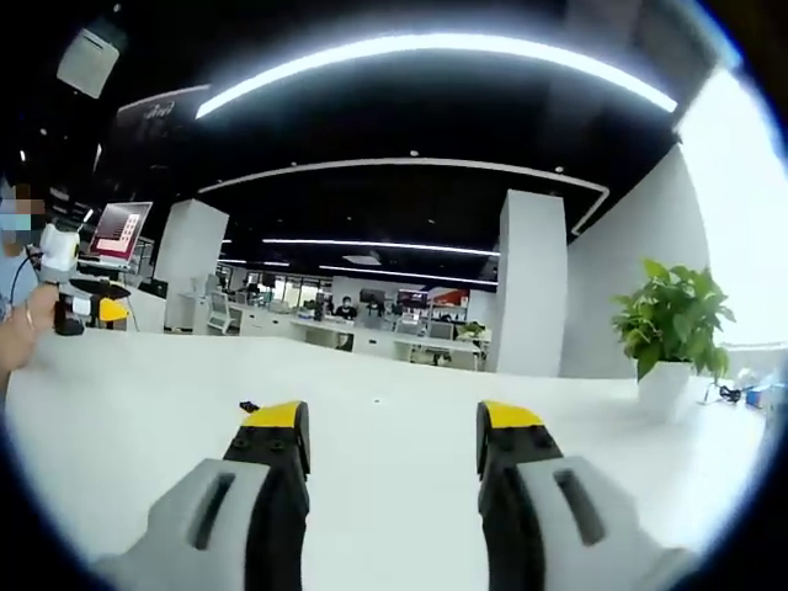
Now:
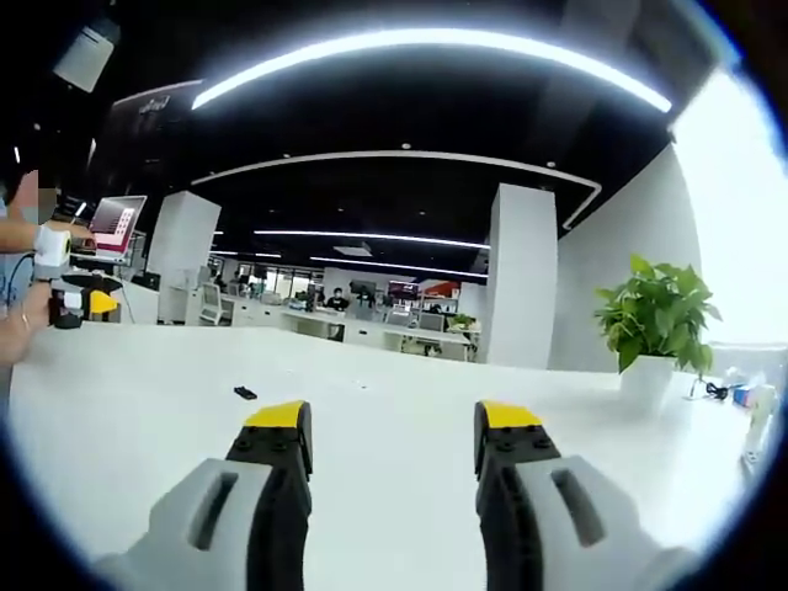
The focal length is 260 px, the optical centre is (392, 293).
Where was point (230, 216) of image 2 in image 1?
[238, 224]
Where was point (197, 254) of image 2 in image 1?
[205, 262]
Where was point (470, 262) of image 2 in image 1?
[479, 270]
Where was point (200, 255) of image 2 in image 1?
[208, 263]
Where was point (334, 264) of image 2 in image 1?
[343, 272]
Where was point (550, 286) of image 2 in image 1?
[560, 292]
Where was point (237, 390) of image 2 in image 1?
[242, 405]
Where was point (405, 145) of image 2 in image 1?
[413, 153]
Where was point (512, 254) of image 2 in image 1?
[522, 261]
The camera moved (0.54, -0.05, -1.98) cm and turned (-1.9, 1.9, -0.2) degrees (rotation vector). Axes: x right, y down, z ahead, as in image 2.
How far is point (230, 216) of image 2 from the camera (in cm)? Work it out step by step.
Match in image 1: (238, 224)
Lens distortion: too large to triangulate
Depth by eye ≈ 451.6 cm
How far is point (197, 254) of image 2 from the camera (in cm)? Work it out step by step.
Match in image 1: (205, 262)
Lens distortion: too large to triangulate
Depth by eye ≈ 372.3 cm
